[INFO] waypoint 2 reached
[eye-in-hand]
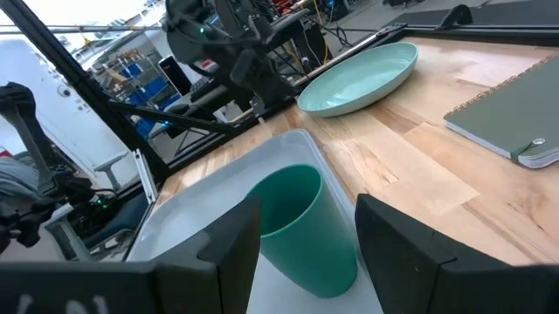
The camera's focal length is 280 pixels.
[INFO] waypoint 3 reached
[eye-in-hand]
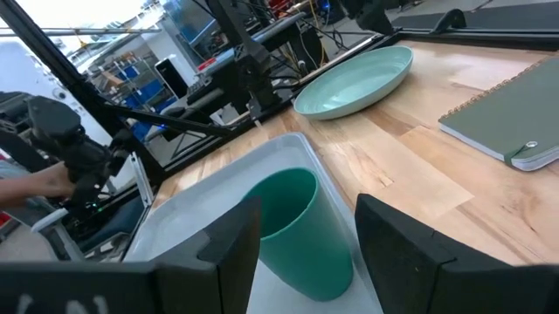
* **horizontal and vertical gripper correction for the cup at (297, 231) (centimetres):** left: 0.0 and down: 6.5
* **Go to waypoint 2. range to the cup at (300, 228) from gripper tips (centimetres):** 9.8
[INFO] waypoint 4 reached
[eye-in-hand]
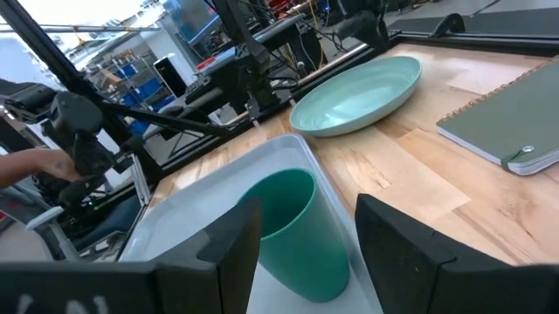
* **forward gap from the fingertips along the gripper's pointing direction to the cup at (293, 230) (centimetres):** 7.4
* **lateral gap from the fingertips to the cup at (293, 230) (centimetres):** left: 0.3
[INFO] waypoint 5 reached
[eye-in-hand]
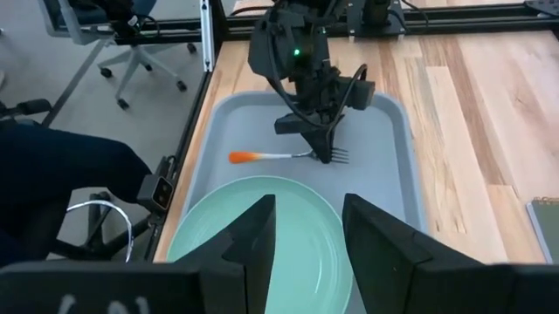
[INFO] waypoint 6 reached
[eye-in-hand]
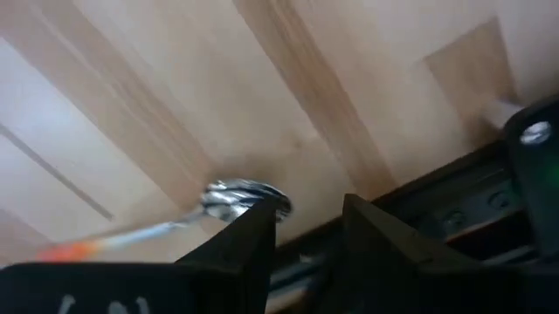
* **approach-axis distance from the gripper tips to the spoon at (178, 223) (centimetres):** 6.9
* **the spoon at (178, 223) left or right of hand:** left
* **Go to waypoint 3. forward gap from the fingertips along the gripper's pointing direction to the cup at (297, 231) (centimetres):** 7.5
